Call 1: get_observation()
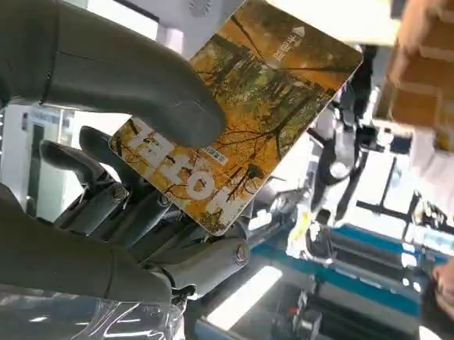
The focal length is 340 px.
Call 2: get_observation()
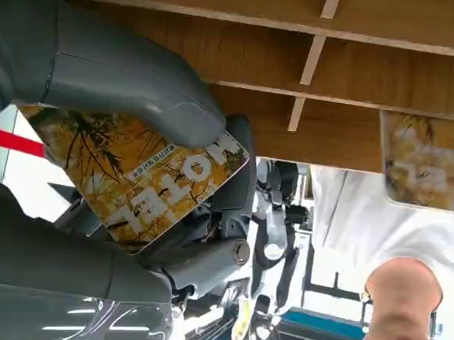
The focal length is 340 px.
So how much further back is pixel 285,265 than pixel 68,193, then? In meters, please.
The difference in camera distance, pixel 285,265 minus pixel 68,193, is 0.60 metres.
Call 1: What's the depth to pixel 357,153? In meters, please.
The photo places pixel 357,153 at a depth of 1.87 metres.
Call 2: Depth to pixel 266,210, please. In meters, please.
Pixel 266,210 has a depth from the camera of 1.82 metres.
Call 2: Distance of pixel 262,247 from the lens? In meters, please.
Seen from the camera, pixel 262,247 lies at a depth of 1.78 metres.
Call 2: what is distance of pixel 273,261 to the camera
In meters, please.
Pixel 273,261 has a depth from the camera of 1.74 metres.
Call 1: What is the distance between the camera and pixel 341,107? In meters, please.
Along the camera's viewing axis, pixel 341,107 is 1.85 metres out.
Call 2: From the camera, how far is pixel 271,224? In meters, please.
From where the picture was taken, pixel 271,224 is about 1.77 metres away.
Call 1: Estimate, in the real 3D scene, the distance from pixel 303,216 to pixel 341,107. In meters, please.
The real-world distance between pixel 303,216 and pixel 341,107 is approximately 0.72 metres.
